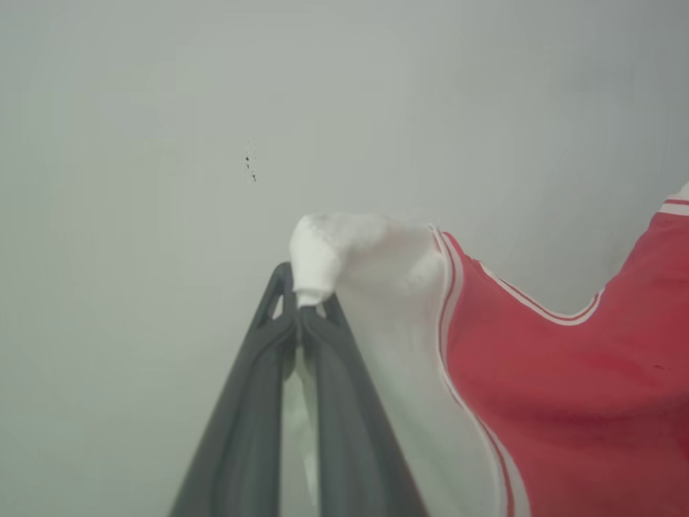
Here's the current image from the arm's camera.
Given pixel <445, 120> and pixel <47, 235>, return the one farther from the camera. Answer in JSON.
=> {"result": "pixel <445, 120>"}
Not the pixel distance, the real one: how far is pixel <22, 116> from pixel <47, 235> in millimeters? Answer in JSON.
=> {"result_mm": 162}
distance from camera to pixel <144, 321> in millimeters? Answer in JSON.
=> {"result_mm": 497}
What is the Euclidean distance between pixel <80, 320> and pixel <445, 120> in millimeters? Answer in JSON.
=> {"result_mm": 634}
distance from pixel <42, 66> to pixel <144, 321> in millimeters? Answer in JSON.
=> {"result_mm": 374}
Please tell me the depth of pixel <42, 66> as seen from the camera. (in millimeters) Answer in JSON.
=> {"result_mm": 409}
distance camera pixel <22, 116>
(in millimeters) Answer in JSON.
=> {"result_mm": 411}
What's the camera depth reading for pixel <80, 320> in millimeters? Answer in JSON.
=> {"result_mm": 469}
